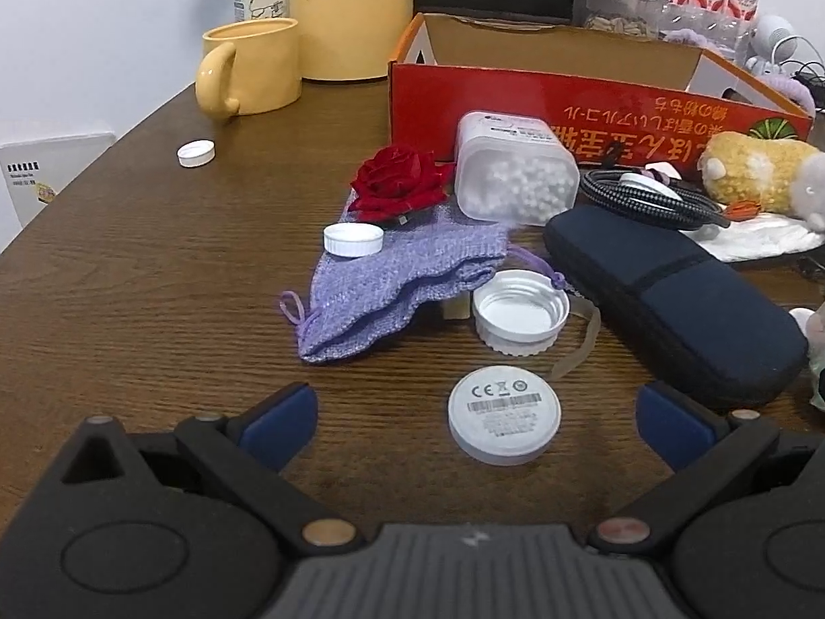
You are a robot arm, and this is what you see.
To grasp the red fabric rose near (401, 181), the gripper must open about 5 centimeters.
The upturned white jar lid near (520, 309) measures 4 centimeters across.
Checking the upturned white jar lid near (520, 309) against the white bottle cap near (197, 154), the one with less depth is the upturned white jar lid.
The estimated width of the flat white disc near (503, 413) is 4 centimeters.
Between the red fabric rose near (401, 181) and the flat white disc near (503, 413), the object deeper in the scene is the red fabric rose.
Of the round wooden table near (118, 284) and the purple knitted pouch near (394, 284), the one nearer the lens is the purple knitted pouch.
